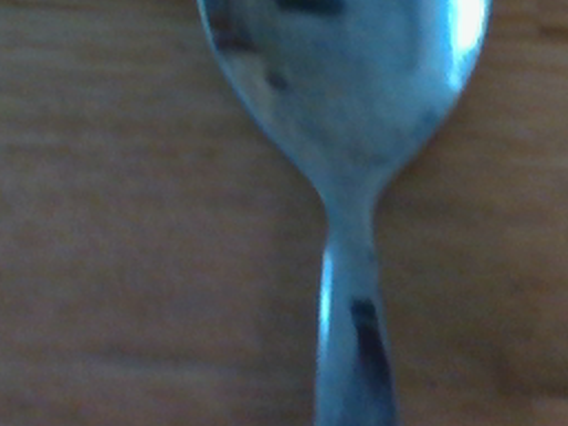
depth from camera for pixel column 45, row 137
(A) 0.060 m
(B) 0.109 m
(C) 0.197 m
(C)
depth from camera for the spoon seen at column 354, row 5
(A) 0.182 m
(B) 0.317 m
(A)
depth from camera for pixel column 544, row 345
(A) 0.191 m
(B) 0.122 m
(A)
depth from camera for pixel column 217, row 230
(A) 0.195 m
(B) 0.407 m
(A)
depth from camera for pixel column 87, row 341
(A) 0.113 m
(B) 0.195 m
(B)
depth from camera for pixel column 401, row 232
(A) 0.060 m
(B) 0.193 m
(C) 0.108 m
(B)
